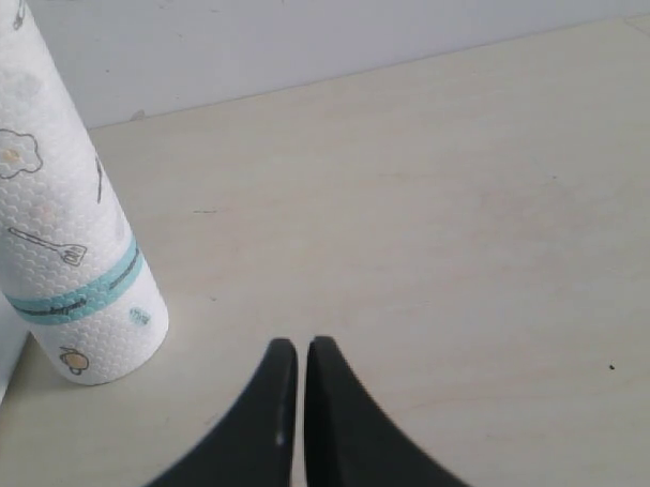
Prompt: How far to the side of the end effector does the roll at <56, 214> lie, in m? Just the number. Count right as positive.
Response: -0.126

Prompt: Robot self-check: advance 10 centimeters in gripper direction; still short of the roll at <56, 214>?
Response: Yes

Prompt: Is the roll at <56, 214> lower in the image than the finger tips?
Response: No

